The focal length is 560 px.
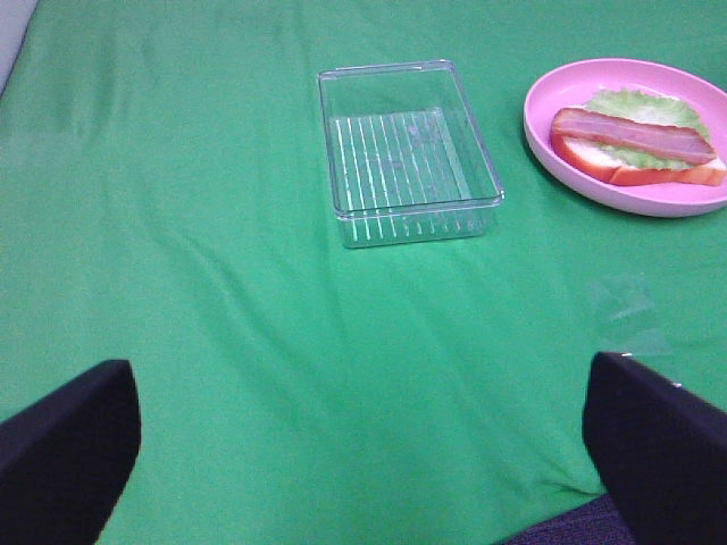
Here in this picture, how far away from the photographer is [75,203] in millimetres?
496

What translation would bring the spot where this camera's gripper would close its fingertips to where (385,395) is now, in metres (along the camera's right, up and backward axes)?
(0.017, -0.069, -0.260)

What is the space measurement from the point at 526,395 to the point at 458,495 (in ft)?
0.271

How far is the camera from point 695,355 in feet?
1.309

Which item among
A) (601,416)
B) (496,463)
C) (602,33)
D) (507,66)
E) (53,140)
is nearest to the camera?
(601,416)

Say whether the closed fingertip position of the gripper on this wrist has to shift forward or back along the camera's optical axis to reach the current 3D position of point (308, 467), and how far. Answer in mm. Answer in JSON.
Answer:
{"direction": "forward", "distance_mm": 230}

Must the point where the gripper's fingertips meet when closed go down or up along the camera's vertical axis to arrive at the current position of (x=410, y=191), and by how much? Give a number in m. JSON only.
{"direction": "up", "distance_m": 0.082}

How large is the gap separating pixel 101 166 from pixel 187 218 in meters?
0.114

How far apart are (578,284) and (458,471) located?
0.179 m

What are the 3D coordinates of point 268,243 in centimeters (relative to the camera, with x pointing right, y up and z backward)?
(-7.7, 0.3, -46.6)

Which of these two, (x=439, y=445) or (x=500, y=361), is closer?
(x=439, y=445)

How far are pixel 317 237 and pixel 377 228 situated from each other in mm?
57

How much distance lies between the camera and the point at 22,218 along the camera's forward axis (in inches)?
19.11

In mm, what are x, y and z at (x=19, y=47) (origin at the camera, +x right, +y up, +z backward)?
(-395, 232, -655)

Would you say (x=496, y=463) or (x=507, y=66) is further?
(x=507, y=66)

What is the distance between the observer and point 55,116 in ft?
1.879

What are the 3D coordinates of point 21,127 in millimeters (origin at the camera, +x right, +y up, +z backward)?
(-338, 119, -562)

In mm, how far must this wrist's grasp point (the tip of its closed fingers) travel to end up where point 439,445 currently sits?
261

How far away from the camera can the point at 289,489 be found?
343mm

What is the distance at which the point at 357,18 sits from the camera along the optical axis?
694mm

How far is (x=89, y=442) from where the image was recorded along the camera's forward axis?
0.100 metres

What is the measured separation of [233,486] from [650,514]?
0.294m

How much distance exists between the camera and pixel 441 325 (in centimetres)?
41.5

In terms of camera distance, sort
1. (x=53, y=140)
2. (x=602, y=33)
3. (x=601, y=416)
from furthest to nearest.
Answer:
(x=602, y=33)
(x=53, y=140)
(x=601, y=416)

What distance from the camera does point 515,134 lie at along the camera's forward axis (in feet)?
1.817

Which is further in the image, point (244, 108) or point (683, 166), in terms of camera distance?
point (244, 108)

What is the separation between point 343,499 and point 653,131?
41.1cm
